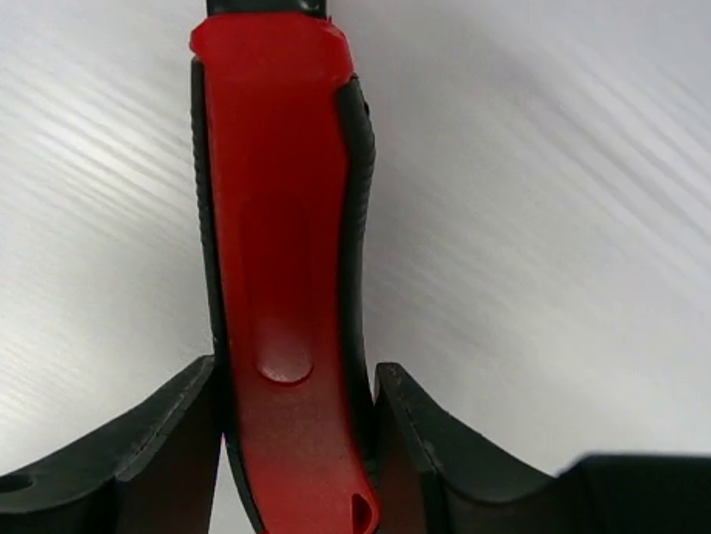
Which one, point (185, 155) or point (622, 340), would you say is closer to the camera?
point (185, 155)

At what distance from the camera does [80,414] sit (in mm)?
184

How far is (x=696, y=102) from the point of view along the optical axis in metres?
0.146

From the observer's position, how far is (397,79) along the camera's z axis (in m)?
0.141

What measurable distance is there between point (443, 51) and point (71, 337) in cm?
12.8

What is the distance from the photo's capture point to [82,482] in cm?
7.0

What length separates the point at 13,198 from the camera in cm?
15.0

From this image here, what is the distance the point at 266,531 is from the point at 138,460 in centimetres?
7.4

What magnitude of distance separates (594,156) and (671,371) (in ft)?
0.248

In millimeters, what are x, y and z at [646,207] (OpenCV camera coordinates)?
(74, -15, 158)

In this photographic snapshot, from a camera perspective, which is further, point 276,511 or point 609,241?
point 609,241

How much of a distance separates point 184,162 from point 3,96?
0.044m

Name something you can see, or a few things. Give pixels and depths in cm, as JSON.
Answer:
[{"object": "red utility knife", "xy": [279, 235], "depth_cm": 11.1}]

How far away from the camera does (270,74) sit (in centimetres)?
10.0

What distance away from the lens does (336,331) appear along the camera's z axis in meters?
0.119

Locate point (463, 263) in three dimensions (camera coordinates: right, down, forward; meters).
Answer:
(0.029, -0.001, 0.164)

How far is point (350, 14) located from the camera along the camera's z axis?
0.441ft
